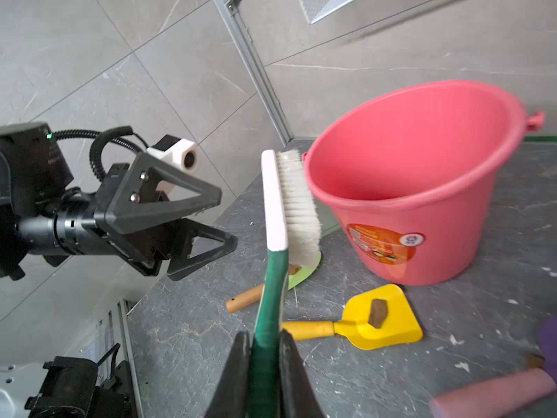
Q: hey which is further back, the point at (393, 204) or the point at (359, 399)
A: The point at (359, 399)
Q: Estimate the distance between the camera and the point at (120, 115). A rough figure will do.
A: 553 millimetres
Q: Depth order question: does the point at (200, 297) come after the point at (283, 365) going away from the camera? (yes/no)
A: Yes
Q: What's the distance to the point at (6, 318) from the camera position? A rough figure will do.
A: 506 millimetres
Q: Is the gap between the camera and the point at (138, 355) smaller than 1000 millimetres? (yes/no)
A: Yes
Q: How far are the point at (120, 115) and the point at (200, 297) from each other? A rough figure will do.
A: 452 millimetres
